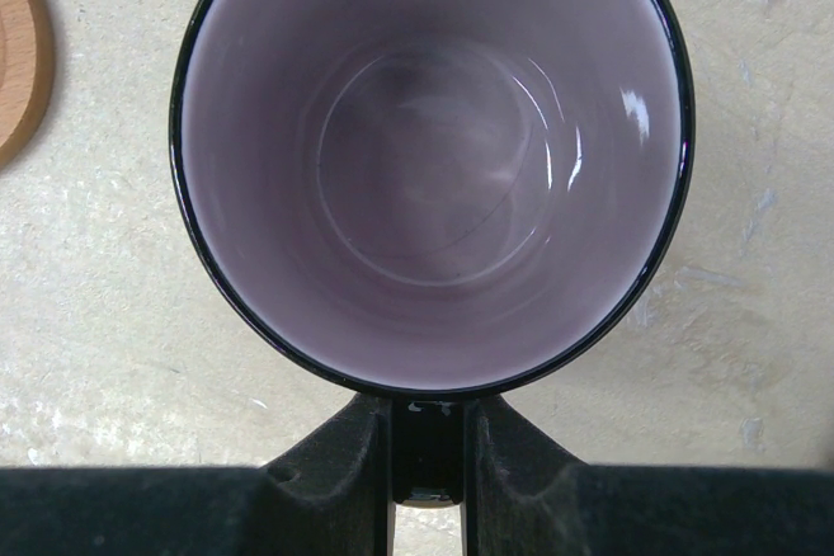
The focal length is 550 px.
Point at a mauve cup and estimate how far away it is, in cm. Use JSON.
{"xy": [433, 146], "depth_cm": 16.8}
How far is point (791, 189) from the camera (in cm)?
19.4
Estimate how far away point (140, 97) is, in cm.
17.6
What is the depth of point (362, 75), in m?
0.144
